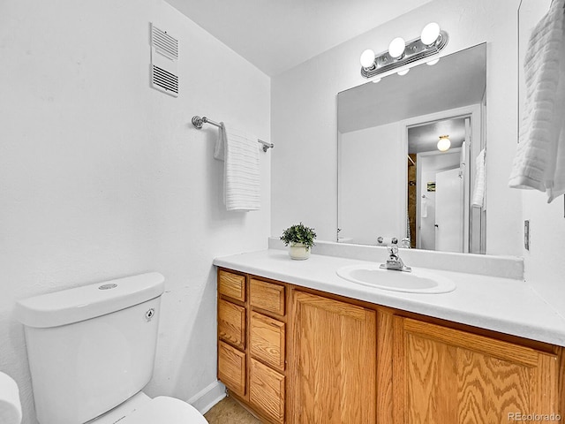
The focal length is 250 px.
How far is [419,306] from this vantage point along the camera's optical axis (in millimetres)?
795

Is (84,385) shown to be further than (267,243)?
No

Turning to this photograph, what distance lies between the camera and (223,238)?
1.59m

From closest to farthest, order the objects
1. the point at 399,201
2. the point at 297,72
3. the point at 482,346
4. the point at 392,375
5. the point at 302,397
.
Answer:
the point at 482,346 → the point at 392,375 → the point at 302,397 → the point at 399,201 → the point at 297,72

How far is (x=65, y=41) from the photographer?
0.97m

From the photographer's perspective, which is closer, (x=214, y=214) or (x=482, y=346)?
(x=482, y=346)

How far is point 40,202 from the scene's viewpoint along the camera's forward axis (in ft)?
2.98

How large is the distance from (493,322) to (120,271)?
1360 mm

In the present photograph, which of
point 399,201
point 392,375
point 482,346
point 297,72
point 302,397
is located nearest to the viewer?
point 482,346

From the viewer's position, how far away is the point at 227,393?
1.56 m

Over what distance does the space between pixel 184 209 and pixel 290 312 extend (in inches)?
30.4

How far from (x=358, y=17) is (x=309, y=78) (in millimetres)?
463

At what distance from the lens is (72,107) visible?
3.25 feet

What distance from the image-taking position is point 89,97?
40.7 inches

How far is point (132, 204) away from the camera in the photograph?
1165mm

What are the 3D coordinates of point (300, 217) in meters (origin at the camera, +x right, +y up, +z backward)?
(0.13, -0.04, -1.80)

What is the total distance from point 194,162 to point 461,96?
4.62 feet

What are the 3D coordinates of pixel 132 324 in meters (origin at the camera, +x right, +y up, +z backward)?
(-0.57, -0.43, -0.95)

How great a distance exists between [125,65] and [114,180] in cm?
53

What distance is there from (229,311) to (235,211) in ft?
2.01

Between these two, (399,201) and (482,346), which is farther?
(399,201)

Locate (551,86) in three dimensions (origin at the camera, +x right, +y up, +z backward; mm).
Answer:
(550, 257, -517)

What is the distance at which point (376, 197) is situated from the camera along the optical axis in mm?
1492
